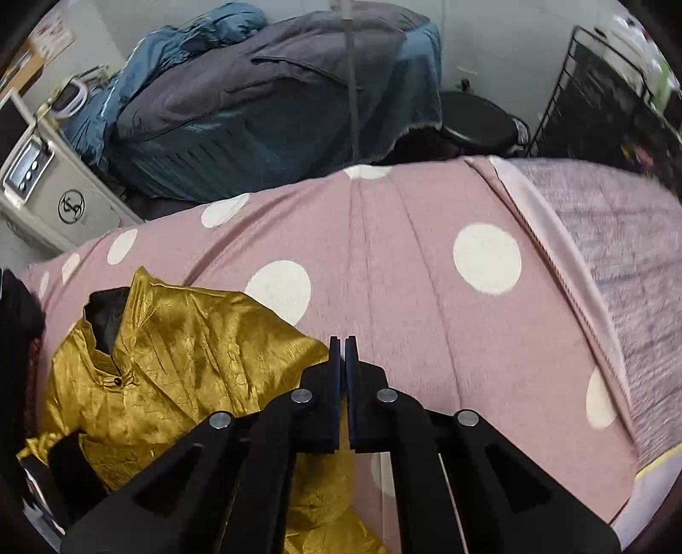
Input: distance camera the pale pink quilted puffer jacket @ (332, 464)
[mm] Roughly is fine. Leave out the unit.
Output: can't see any pale pink quilted puffer jacket
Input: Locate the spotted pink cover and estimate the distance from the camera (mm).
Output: (405, 277), 225 millimeters
